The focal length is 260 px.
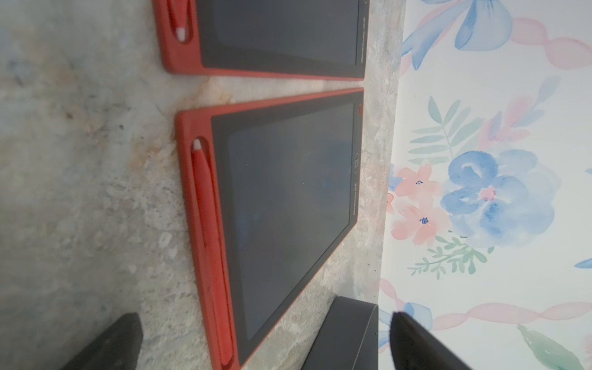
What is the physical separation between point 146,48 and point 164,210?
0.06m

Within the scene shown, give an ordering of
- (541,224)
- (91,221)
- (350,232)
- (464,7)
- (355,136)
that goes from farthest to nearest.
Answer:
1. (541,224)
2. (464,7)
3. (350,232)
4. (355,136)
5. (91,221)

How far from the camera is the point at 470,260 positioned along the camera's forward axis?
485 mm

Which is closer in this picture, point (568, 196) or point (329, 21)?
point (329, 21)

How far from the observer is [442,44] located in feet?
1.36

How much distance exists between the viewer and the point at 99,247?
0.08 metres

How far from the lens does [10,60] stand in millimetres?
56

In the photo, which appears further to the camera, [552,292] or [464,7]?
[552,292]

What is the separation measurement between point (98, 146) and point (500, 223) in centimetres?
53.7

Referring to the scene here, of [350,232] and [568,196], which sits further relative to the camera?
[568,196]

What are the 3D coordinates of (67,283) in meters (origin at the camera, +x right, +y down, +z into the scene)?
(-0.071, 0.029, 0.074)

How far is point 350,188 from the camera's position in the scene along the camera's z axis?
0.29 meters

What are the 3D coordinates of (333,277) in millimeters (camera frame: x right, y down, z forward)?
(39, 95, 296)

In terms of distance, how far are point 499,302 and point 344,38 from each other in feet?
1.63

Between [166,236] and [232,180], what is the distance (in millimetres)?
40

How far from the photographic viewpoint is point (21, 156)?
0.06 meters

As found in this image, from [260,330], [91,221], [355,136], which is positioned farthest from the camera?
[355,136]

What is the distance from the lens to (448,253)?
1.634 feet

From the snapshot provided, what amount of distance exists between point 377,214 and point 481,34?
0.28m

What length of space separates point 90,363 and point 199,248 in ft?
0.18

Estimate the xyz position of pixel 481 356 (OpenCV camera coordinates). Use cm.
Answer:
(33.4, 29.2, 52.4)

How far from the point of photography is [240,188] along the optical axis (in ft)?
0.44

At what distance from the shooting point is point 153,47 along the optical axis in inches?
3.37
